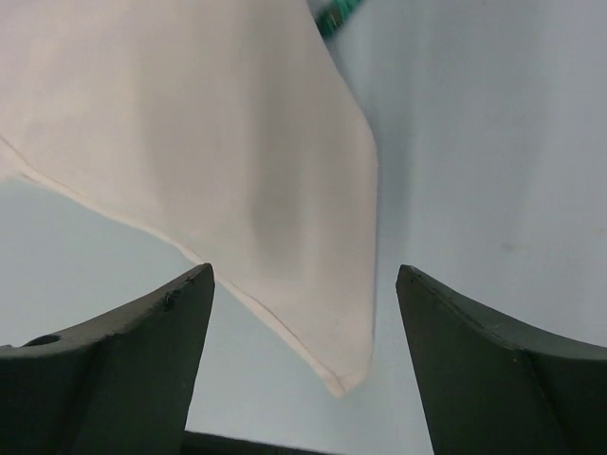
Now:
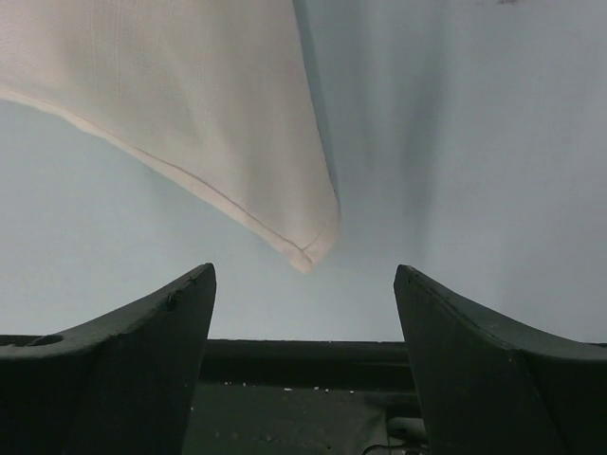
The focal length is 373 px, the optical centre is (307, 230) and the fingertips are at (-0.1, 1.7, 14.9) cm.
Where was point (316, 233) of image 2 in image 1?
[352, 368]
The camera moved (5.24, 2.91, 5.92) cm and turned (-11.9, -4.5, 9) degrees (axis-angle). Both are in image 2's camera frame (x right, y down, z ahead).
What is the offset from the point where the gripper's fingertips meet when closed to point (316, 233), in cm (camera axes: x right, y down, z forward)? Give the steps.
Same point in image 1: (352, 368)
Lens distortion: small
Corrected for the turn = (352, 368) rotated by (11.9, 4.5, -9) degrees = (393, 276)
Disparity in x = 393 - 316 = 77 px
Pixels from centre = 393 - 307 = 86 px
Depth = (focal length · move right - pixels from centre · move ahead) / disparity = (373 · 5.24 - 86 · 5.92) / 77 = (1954.52 - 509.12) / 77 = 1445.4 / 77 = 18.8 cm
Right of the camera = (x - centre x) · depth / focal length = (316 - 307) · 18.8 / 373 = 0.5 cm
Down from the camera = (y - centre y) · depth / focal length = (233 - 230) · 18.8 / 373 = 0.2 cm
Offset = (right, down, depth) - fingertips = (0.5, 0.2, 18.8) - (-0.1, 1.7, 14.9) = (0.6, -1.5, 3.9) cm
Between the fingers? no
